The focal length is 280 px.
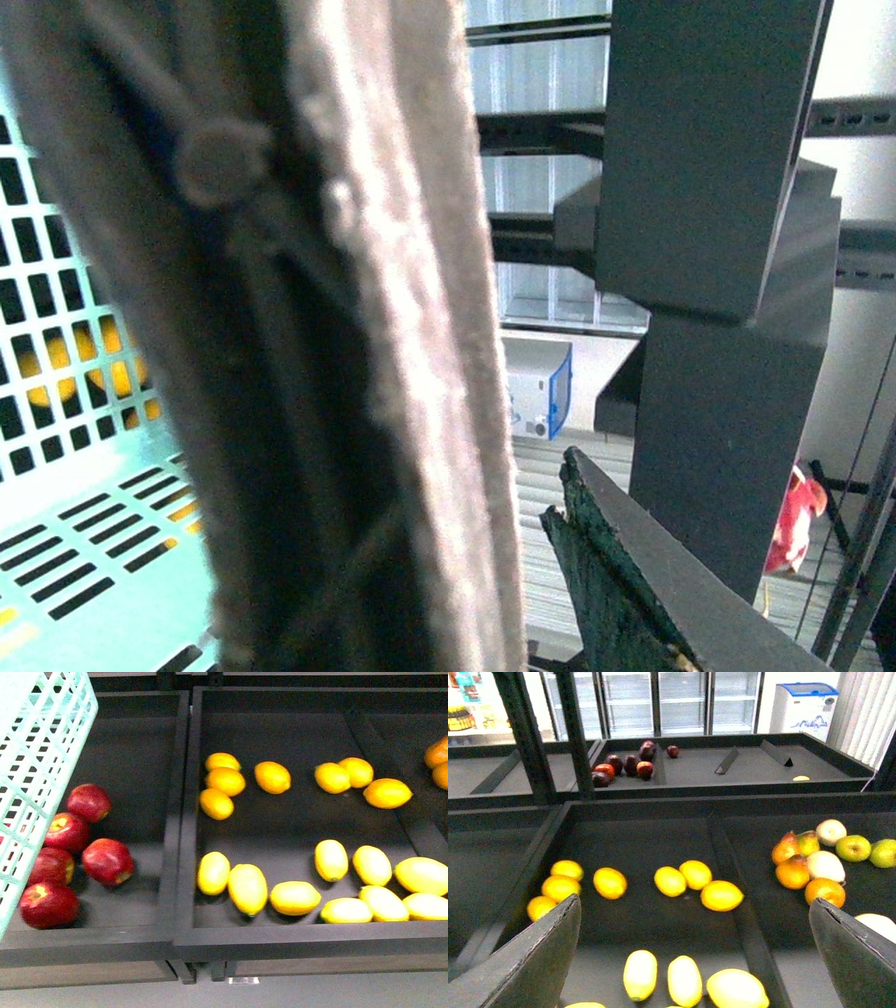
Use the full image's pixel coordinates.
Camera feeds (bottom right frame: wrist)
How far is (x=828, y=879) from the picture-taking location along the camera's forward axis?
2.060 ft

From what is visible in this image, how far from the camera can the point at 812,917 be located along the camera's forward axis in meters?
0.10

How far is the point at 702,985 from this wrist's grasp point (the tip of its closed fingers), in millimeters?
458

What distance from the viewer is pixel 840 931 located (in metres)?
0.08

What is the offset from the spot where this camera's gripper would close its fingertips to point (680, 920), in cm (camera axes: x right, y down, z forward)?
(1.1, 15.3, 53.0)

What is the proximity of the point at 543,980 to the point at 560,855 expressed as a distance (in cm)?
80.2

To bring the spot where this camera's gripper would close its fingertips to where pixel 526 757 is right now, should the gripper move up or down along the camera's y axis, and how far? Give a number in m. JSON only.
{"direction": "up", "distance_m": 0.301}

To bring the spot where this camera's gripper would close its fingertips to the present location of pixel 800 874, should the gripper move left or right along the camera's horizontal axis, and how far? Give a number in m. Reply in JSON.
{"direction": "right", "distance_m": 0.297}

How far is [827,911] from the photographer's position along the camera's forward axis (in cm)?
9.0

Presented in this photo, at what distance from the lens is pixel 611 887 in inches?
26.01

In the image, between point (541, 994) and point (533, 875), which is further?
point (533, 875)

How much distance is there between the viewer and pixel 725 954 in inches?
21.60

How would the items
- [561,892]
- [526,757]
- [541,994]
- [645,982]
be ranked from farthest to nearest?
[526,757] > [561,892] > [645,982] > [541,994]

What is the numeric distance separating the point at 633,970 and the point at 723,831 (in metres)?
0.49

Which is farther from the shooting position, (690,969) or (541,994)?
(690,969)

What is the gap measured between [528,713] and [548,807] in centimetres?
29.3

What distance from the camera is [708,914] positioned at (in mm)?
638

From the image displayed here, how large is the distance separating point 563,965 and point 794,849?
28.48 inches

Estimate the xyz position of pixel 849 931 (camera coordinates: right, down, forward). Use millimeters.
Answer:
(52, 26, 81)

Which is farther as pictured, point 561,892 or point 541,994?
point 561,892

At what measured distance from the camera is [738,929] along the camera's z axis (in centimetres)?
59.3

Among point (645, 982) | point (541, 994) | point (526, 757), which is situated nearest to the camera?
point (541, 994)

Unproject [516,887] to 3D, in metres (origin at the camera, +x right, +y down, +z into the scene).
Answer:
(-0.349, 0.100, 0.620)

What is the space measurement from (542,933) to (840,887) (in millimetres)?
675

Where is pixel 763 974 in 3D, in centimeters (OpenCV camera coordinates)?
(15.1, 21.9, 46.1)

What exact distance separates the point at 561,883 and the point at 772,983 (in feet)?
1.59

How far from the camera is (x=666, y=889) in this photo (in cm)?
66.7
